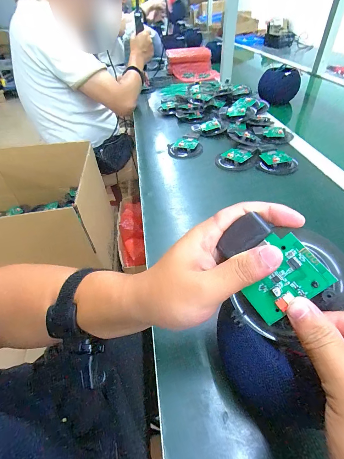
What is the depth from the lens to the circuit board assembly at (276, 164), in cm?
54.4
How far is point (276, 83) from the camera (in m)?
0.786
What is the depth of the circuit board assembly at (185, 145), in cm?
64.8
